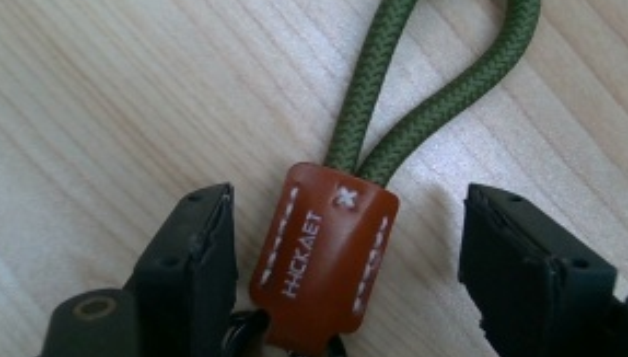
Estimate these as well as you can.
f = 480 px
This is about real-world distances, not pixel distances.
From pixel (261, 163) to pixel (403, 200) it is 34 millimeters.
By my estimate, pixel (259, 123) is 111 millimeters from the camera.
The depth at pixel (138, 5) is 110 millimeters.
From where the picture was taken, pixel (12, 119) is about 107 millimeters away.
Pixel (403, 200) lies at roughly 113 millimeters from the camera.
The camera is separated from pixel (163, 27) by 110 millimeters.
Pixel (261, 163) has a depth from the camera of 111 millimeters.
